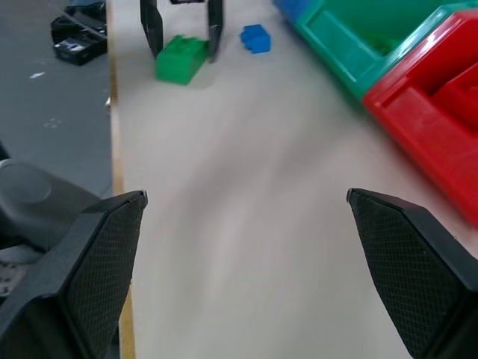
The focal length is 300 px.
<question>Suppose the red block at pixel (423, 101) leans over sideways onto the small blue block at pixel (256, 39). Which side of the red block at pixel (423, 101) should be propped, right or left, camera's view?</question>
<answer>Left.</answer>
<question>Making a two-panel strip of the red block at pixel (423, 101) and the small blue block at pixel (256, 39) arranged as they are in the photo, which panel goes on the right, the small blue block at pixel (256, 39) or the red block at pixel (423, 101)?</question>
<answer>The red block.</answer>
